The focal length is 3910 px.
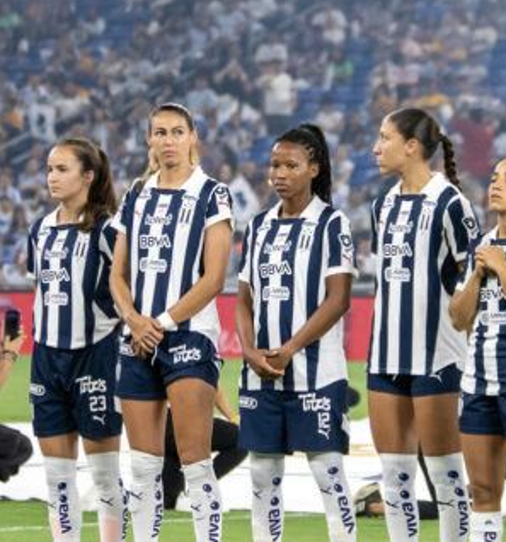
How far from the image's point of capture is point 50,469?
52.8ft

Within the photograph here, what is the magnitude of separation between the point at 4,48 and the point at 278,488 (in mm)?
48694

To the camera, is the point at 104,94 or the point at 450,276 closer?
the point at 450,276

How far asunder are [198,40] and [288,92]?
3.97m

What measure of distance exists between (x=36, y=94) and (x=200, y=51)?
8.97 feet

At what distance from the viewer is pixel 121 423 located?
1596cm

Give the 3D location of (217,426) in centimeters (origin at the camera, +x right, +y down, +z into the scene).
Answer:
(-20, 87, 2184)

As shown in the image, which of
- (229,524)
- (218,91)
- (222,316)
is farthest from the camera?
(218,91)

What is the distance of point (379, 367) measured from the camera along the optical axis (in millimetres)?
14867

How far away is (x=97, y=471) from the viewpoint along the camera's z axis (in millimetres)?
15951

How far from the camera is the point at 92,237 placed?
16168 mm

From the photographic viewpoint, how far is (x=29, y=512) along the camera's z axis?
22.8 m

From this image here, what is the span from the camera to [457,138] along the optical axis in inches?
2147

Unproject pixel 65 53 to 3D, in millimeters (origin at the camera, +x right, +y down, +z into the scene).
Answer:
(-3004, -3482, 62608)

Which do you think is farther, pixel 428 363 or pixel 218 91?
pixel 218 91

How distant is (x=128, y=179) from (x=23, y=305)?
33.9 feet

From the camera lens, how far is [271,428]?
49.6ft

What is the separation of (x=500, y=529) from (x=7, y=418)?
20.5 meters

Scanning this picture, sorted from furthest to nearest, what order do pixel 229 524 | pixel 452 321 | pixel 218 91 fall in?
1. pixel 218 91
2. pixel 229 524
3. pixel 452 321

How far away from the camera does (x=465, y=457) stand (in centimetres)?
1442

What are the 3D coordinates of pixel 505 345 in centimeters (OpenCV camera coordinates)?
(92, 27, 1425)

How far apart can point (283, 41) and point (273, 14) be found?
5.81ft

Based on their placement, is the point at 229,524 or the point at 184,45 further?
the point at 184,45
